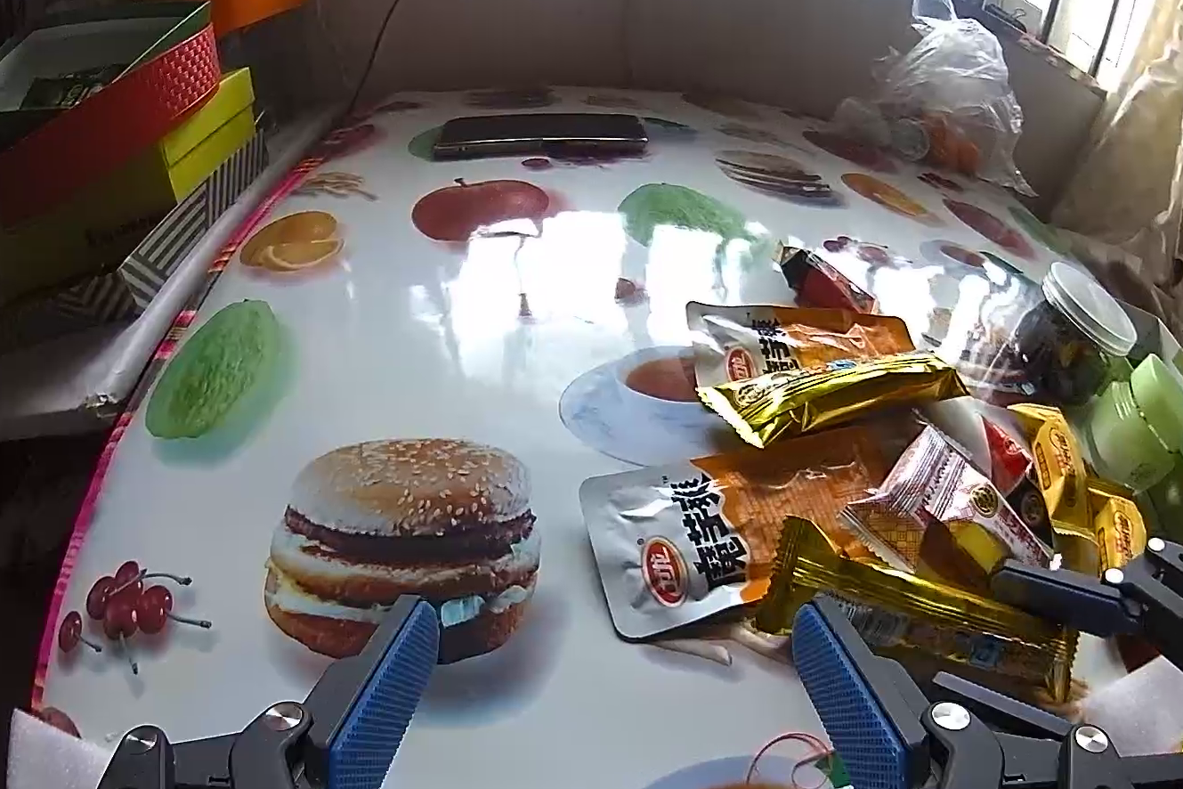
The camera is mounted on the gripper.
**Suppose the shiny foil candy wrapper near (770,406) gets flicked horizontally so it crosses the whole picture before leaving. Does it go right or left?
A) right
B) left**
B)

**If the photo were cut vertically halfway between the shiny foil candy wrapper and the white lid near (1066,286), would the shiny foil candy wrapper be on the left or right piece?
A) right
B) left**
B)

**Hooking the plastic bag near (948,105) and towing it rightward across the picture would take it which way, toward the centre or away from the centre?
A) away from the centre
B) toward the centre**
A)

**Suppose the image is mirrored across its horizontal midline. Is the white lid then right or left of centre?
A) right
B) left**
A)

**Would the plastic bag near (948,105) have to move leftward in the picture to reach its centre?
A) yes
B) no**
A)

